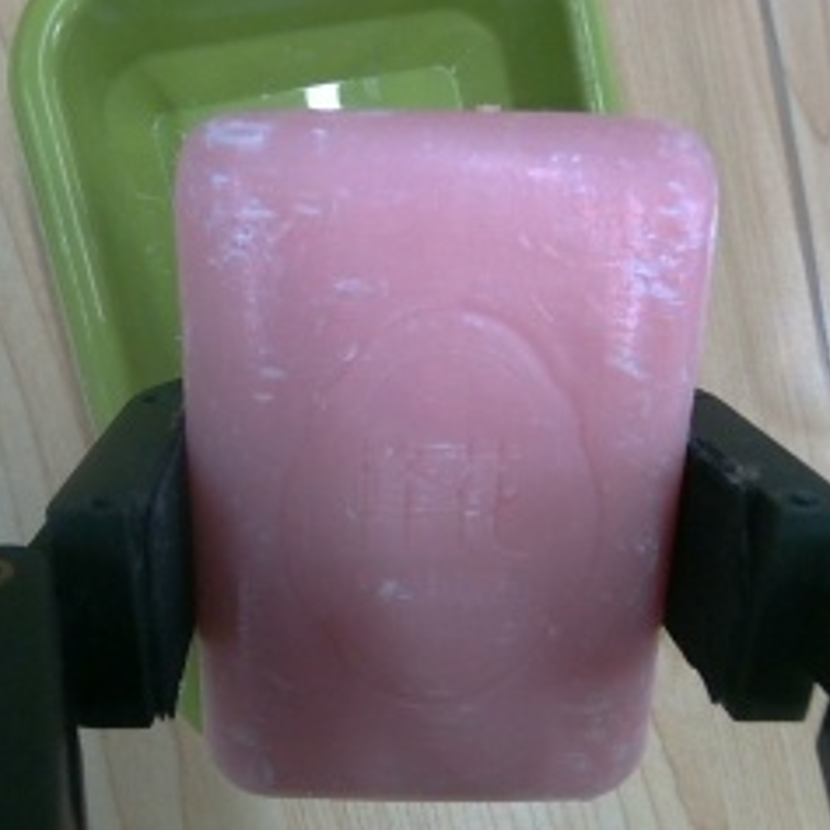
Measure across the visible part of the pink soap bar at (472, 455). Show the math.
Actual size: about 4.5 cm
Edges: (190, 455), (681, 455)
Apparent size = 681 - 190 = 491 px
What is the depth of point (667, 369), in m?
0.07
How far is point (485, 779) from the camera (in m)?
0.08
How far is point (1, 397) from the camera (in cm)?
14.2
